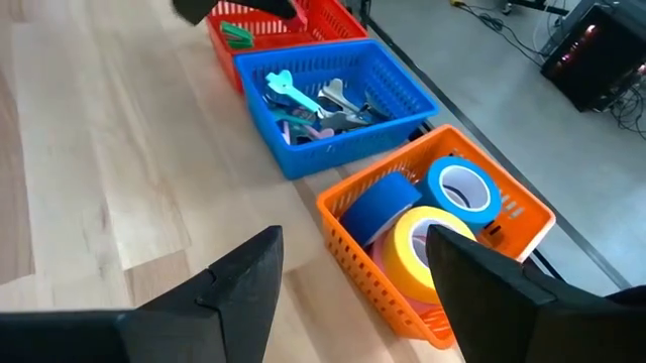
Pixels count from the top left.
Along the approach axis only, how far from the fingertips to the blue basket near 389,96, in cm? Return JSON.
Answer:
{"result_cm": 25.0}
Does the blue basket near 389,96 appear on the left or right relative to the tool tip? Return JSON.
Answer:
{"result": "right"}
